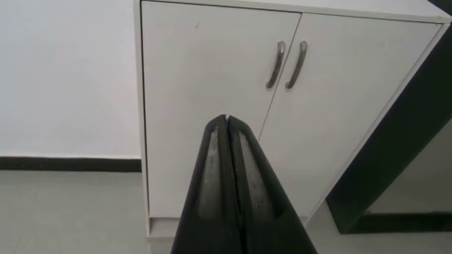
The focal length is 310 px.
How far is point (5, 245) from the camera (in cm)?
103.6
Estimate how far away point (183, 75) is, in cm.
58.6
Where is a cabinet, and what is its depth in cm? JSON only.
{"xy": [278, 98], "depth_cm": 66.0}
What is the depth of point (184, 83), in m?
0.601
